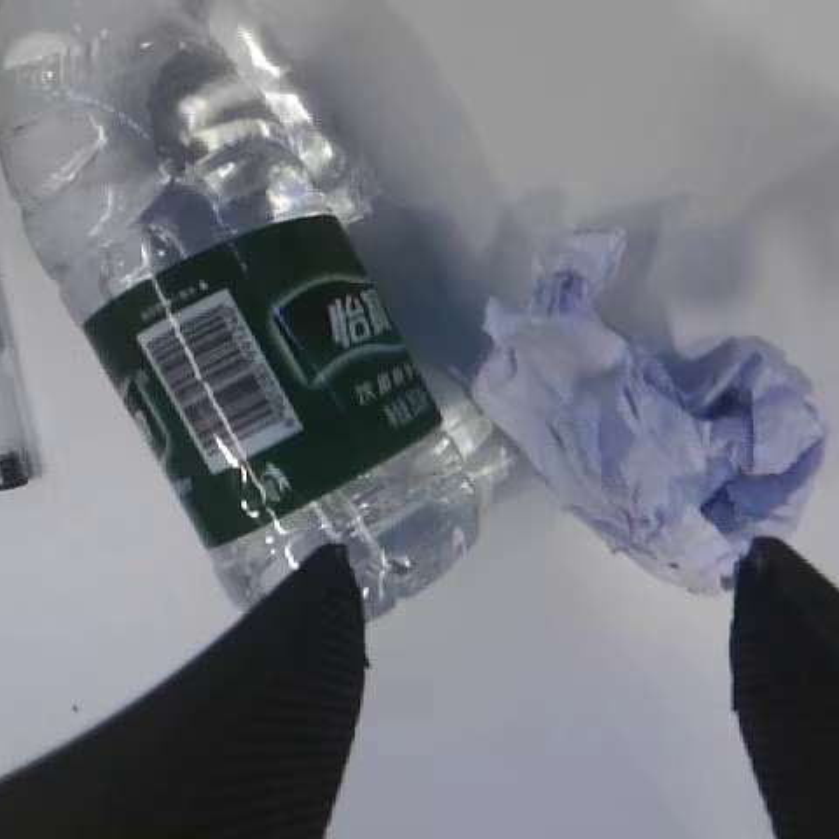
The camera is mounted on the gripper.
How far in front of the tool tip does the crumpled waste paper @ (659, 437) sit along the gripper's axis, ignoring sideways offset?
The approach depth from the fingertips to the crumpled waste paper @ (659, 437) is about 43 mm.
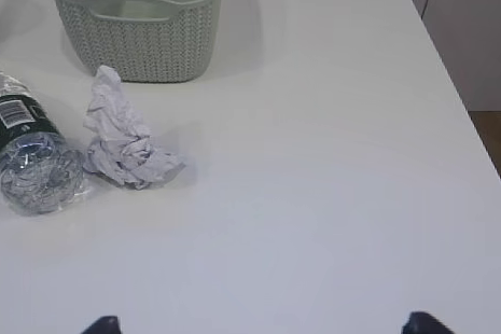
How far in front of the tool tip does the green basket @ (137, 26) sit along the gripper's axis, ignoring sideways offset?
The approach depth from the fingertips to the green basket @ (137, 26) is about 399 mm.
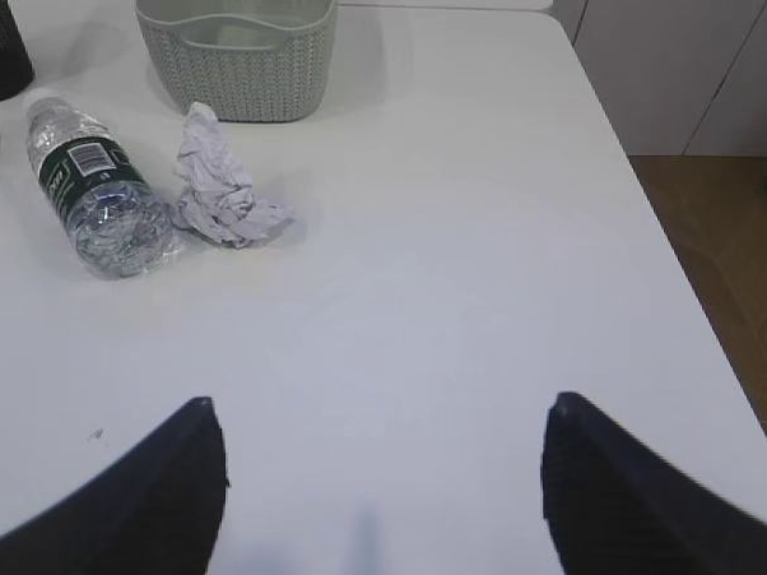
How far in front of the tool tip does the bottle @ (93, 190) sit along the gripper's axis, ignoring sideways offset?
The approach depth from the fingertips to the bottle @ (93, 190) is about 281 mm.
